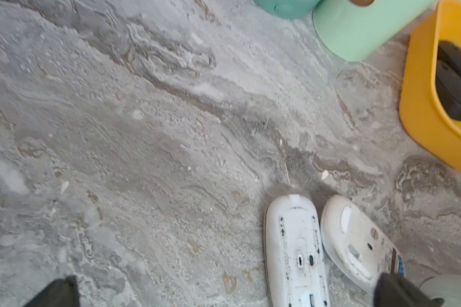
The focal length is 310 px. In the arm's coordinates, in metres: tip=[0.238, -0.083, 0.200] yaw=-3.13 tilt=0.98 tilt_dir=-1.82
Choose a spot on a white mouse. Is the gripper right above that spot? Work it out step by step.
White mouse: at (295, 261)
Spot straight below the gripper: (143, 280)
Error right in the image ≈ 0.126 m
Error up in the image ≈ 0.014 m
Image right, in the arm's axes = (cos(yaw), sin(yaw)) = (cos(-3.13), sin(-3.13)) = (-1.000, -0.012)
Image up, in the arm's axes = (-sin(yaw), cos(yaw)) = (0.012, -1.000)
Move = error right * image right + error up * image up = 0.126 * (-1.000, -0.012) + 0.014 * (0.012, -1.000) = (-0.126, -0.016) m
Target = tip + move = (0.238, -0.083) + (-0.126, -0.016) = (0.112, -0.099) m
Length of the move = sqrt((-0.126)^2 + (-0.016)^2) = 0.127 m
Lined up (within 0.02 m)? 0.127 >= 0.02, so no
